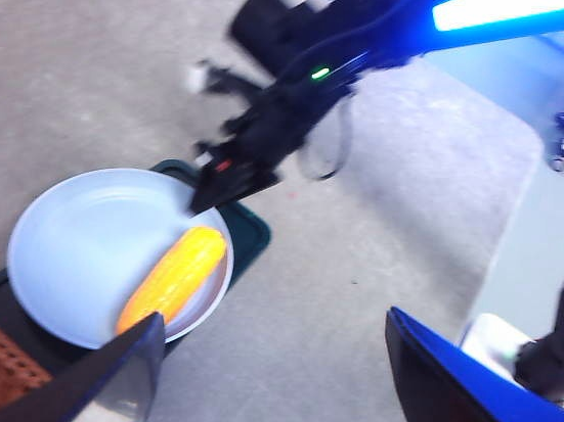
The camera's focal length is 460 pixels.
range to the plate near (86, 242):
18.7 inches
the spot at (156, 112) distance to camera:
24.5 inches
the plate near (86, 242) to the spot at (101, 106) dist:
8.4 inches
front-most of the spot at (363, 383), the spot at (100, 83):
The spot at (363, 383)
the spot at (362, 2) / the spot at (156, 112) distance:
14.0 inches
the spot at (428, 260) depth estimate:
23.3 inches
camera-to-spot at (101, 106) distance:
23.7 inches
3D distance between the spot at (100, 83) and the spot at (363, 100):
16.0 inches
